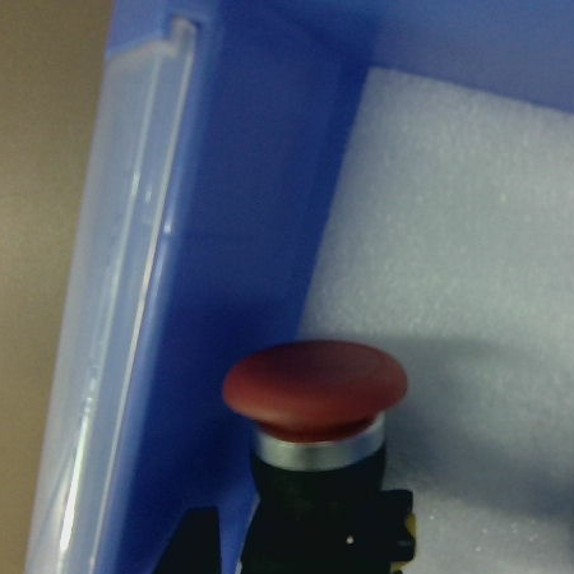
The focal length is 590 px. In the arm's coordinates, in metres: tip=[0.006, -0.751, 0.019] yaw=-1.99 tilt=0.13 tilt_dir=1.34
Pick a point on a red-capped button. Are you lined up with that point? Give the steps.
Red-capped button: at (313, 389)
Going straight down, the gripper lands at: (395, 520)
Offset right in the picture ~ -0.014 m
Offset up in the picture ~ 0.048 m
Picture right, in the arm's axes = (cos(yaw), sin(yaw)) = (cos(-1.99), sin(-1.99)) = (-0.407, -0.913)
Picture up, in the arm's axes = (-sin(yaw), cos(yaw)) = (0.913, -0.407)
Move = offset right * picture right + offset up * picture up = -0.014 * (-0.407, -0.913) + 0.048 * (0.913, -0.407) = (0.050, -0.007) m
Goal = tip + move = (0.006, -0.751) + (0.050, -0.007) = (0.056, -0.758) m
Distance to move = sqrt(0.050**2 + (-0.007)**2) = 0.050 m
Lined up (within 0.02 m)? 0.050 >= 0.02, so no
